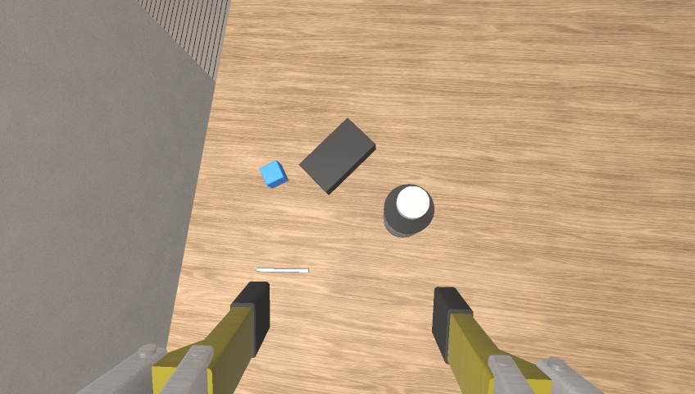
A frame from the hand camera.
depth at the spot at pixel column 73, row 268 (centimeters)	62.5
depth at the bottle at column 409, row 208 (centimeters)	30.0
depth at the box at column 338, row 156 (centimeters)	45.1
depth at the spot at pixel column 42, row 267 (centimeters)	56.7
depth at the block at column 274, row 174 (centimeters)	45.4
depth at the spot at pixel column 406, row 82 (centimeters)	48.5
